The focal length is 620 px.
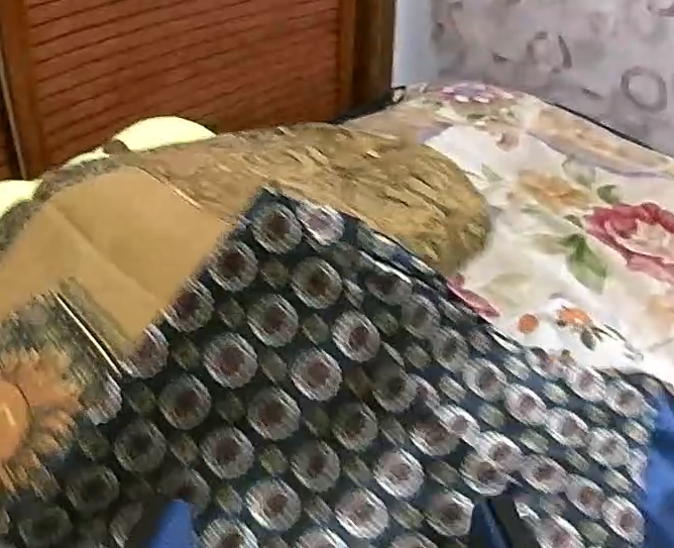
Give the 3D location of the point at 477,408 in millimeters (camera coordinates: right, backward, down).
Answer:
(47, -201, 44)

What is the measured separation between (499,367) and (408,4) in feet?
6.579

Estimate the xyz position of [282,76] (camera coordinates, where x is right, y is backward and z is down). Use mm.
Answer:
(-94, -1048, -346)

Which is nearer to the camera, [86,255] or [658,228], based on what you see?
[86,255]

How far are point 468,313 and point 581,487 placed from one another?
2.83 inches

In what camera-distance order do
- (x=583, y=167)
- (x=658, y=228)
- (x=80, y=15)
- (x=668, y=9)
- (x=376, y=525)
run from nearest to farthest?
(x=376, y=525)
(x=80, y=15)
(x=658, y=228)
(x=583, y=167)
(x=668, y=9)

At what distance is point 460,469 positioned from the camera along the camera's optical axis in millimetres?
188

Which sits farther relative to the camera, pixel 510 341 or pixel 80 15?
pixel 80 15

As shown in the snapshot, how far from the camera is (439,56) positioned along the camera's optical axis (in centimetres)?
201.1

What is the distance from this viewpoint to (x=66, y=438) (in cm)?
14.7

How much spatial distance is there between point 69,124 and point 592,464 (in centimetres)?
75.3

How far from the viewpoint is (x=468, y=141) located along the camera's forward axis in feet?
3.424

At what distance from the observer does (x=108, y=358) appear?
0.160 metres

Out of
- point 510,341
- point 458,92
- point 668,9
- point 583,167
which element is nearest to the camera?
point 510,341

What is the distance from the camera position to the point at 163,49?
82.6 centimetres

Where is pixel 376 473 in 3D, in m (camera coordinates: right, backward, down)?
(0.012, -0.184, 0.061)

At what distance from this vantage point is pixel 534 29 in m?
1.768

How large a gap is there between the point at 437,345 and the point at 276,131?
13.5cm

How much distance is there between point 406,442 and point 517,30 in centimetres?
189.3

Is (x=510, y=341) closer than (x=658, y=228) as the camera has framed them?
Yes

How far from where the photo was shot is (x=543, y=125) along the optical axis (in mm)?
1146

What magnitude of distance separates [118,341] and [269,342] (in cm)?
4.4

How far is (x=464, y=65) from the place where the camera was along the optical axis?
6.463ft
